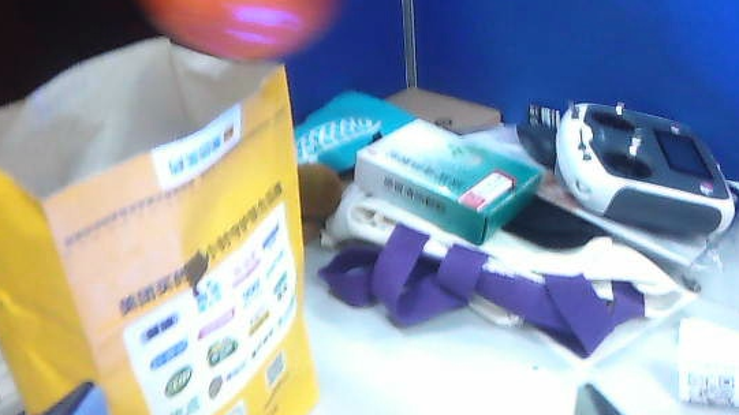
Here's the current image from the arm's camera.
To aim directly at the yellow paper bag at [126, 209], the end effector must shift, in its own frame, down.
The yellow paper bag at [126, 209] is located 0.192m from the end effector's fingertips.
